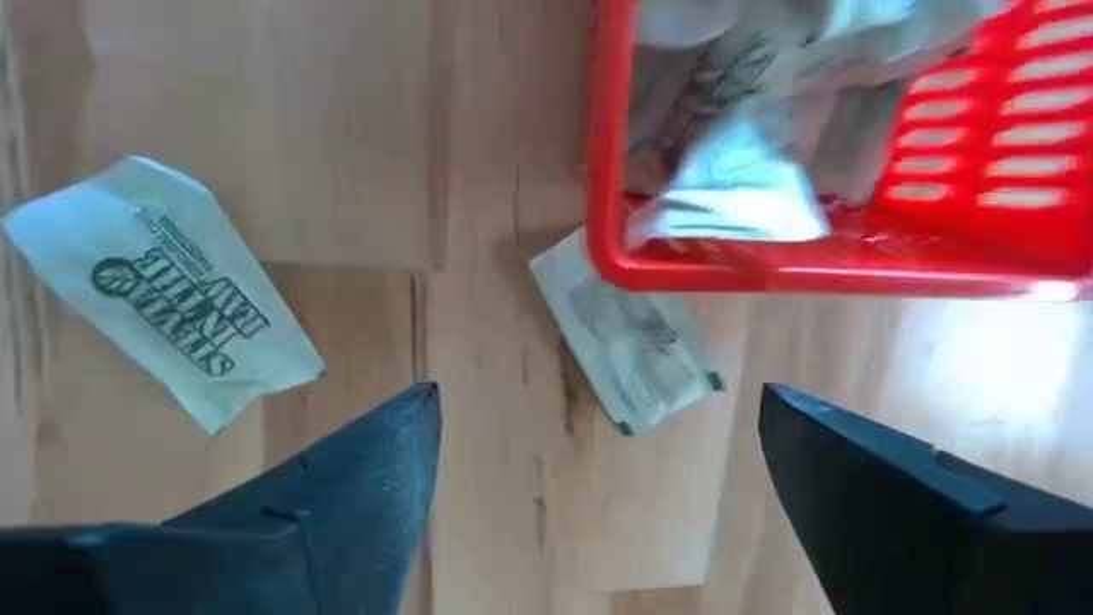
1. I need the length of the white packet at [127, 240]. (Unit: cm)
6 cm
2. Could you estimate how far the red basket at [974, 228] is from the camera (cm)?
13 cm
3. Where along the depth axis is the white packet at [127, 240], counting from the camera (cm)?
11 cm
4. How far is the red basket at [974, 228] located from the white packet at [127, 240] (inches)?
8 in
